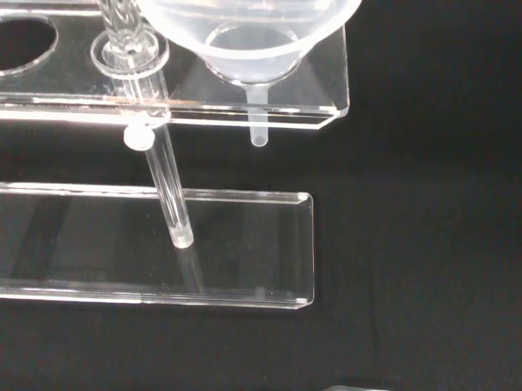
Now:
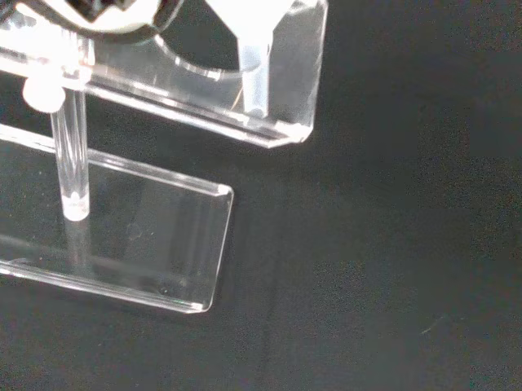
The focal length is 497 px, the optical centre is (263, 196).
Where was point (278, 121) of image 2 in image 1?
[320, 107]
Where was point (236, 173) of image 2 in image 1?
[310, 181]
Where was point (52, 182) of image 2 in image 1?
[160, 221]
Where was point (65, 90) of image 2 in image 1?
[154, 131]
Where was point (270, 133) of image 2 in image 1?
[316, 116]
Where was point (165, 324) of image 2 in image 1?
[278, 321]
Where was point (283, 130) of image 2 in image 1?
[326, 112]
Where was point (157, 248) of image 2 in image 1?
[257, 258]
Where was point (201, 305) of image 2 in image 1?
[305, 299]
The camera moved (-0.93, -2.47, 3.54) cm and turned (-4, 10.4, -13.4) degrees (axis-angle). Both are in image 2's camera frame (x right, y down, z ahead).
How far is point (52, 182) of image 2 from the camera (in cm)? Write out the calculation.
In image 1: (160, 221)
Lens distortion: small
With the camera's turn undone = (160, 221) rotated by (4, -10.4, 13.4) degrees = (63, 150)
Parallax in y = 150 - 182 = -32 px
Pixels from centre = 150 - 196 = -46 px
Depth = (focal length * move down - pixels from centre * move ahead) / parallax = (497 * (-2.47) - (-46) * 3.54) / (-32) = (-1227.59 - (-162.84)) / (-32) = -1064.75 / (-32) = 33.3 cm
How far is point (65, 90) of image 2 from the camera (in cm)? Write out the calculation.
In image 1: (154, 131)
Lens distortion: small
With the camera's turn undone = (154, 131) rotated by (4, -10.4, 13.4) degrees = (77, 55)
Parallax in y = 55 - 90 = -35 px
Pixels from centre = 55 - 196 = -141 px
Depth = (focal length * move down - pixels from centre * move ahead) / parallax = (497 * (-2.47) - (-141) * 3.54) / (-35) = (-1227.59 - (-499.14)) / (-35) = -728.45 / (-35) = 20.8 cm
